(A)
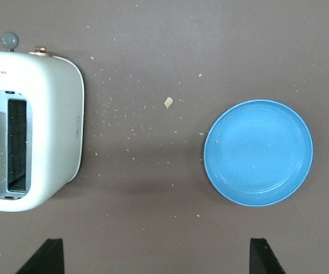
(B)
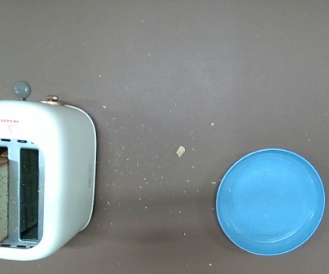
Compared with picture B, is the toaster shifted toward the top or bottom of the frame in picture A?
Top
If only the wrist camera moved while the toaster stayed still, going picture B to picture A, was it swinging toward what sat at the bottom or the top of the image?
The bottom
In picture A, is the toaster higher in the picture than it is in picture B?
Yes
